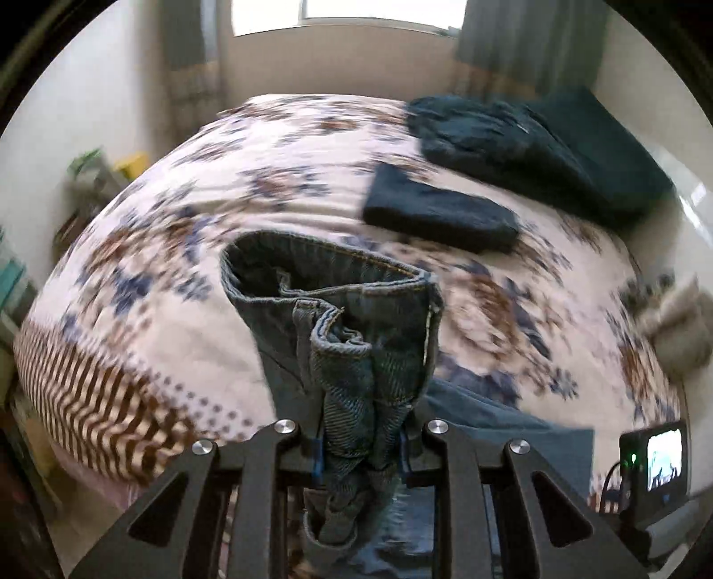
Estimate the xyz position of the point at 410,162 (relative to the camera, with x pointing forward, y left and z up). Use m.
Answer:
(0.699, -0.148, 0.401)

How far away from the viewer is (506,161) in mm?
617

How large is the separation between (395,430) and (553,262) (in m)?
0.650

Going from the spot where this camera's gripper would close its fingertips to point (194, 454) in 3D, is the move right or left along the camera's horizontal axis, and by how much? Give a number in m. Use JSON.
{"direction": "left", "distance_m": 0.048}

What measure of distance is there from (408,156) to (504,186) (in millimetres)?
301

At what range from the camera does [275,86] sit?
1320 millimetres

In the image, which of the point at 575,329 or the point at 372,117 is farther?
the point at 372,117

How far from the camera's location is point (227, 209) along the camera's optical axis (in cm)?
49.3

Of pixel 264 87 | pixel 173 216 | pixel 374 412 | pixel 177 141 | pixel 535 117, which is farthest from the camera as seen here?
pixel 177 141

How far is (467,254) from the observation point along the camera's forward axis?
48.6 centimetres

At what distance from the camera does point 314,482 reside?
63 mm

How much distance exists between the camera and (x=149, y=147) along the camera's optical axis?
127.3cm

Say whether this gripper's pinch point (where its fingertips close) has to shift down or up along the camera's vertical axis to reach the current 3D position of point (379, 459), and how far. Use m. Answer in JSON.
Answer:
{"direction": "down", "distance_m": 0.020}

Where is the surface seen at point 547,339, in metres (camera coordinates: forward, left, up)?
(0.383, -0.325, -0.064)

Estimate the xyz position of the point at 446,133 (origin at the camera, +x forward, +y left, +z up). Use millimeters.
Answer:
(745, -291, 558)

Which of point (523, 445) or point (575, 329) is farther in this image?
point (575, 329)

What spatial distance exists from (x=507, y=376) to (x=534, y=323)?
0.132 meters

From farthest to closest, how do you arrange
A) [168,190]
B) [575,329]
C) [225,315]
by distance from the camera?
[168,190] → [575,329] → [225,315]

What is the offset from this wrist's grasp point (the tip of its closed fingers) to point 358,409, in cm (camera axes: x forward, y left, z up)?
(-5.2, 0.0, 0.2)

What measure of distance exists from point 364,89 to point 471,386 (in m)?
1.708

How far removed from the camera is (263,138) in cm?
74.1

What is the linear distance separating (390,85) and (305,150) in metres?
1.076

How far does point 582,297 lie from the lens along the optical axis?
0.466 metres

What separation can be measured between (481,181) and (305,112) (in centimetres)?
79.8

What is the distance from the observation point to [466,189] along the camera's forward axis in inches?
25.26

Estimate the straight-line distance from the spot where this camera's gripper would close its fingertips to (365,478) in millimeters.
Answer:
54

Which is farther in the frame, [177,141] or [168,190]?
[177,141]
